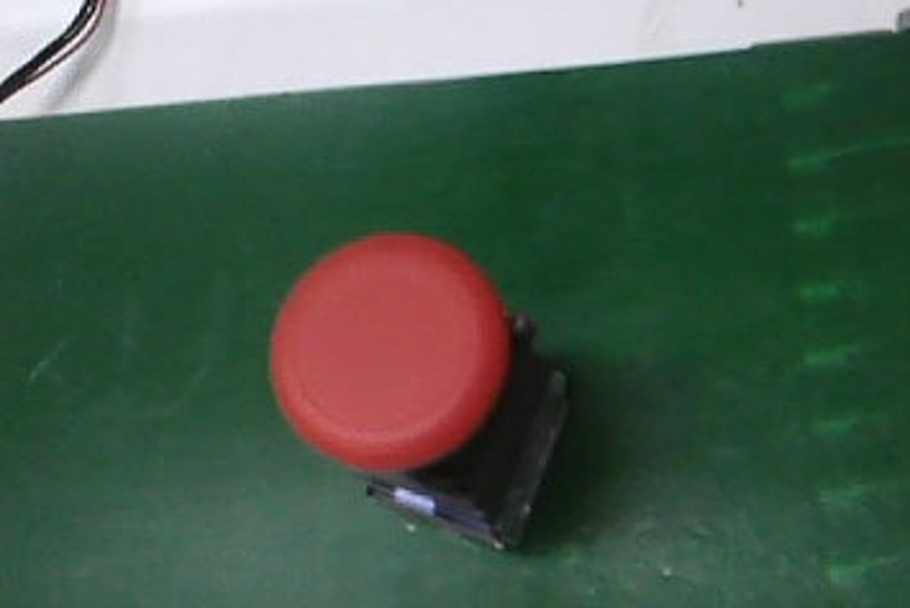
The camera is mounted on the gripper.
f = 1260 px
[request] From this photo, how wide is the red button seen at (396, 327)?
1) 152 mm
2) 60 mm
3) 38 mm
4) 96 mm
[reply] 3)
